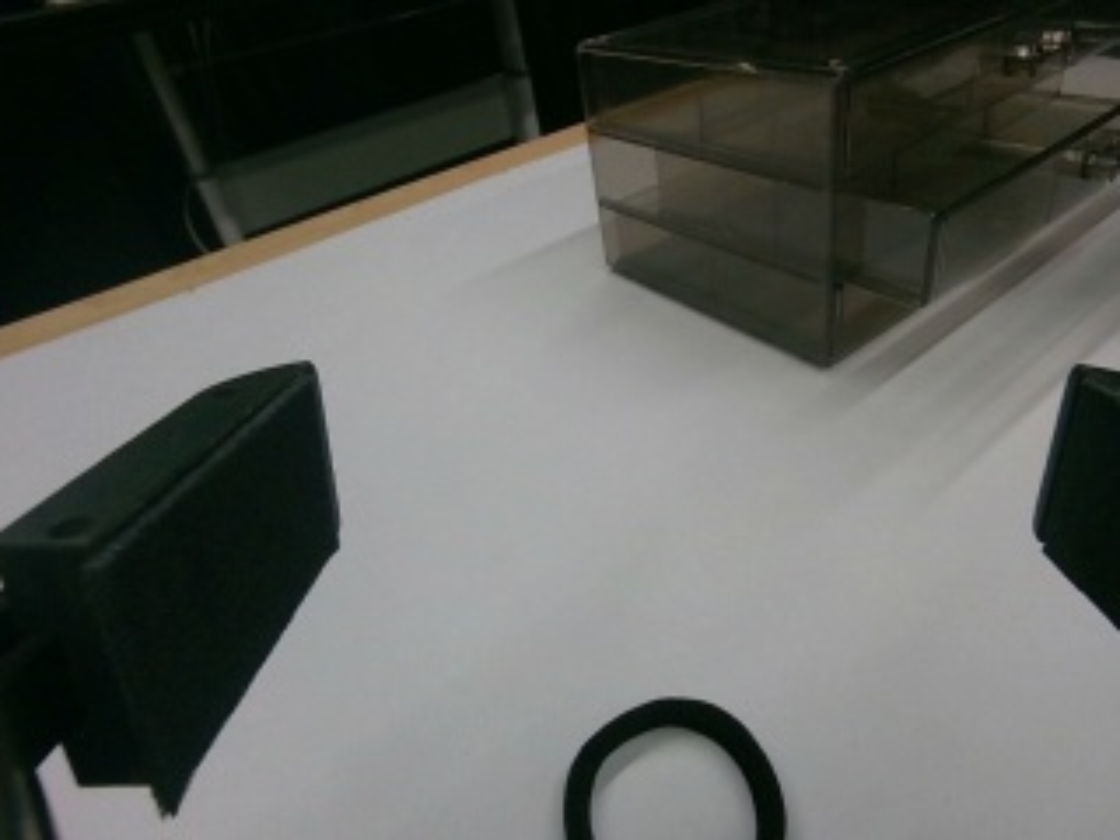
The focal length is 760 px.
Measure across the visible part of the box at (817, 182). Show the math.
True size ~ 21.0 cm
Endpoints: (596, 182), (1104, 182)
Size in the image = 1104 - 596 = 508 px
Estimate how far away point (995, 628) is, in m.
0.191
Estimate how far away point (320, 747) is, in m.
0.186
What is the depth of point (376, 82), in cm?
196.9
